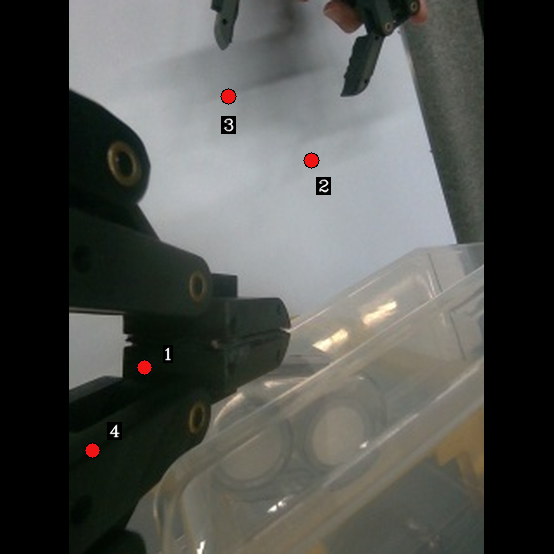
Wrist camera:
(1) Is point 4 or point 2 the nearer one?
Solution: point 4
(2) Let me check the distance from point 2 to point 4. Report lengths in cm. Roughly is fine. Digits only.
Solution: 35
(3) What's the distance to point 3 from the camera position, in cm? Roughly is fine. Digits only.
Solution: 34
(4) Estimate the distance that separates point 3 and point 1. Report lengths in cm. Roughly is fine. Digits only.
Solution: 31
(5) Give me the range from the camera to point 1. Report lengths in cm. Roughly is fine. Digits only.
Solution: 8
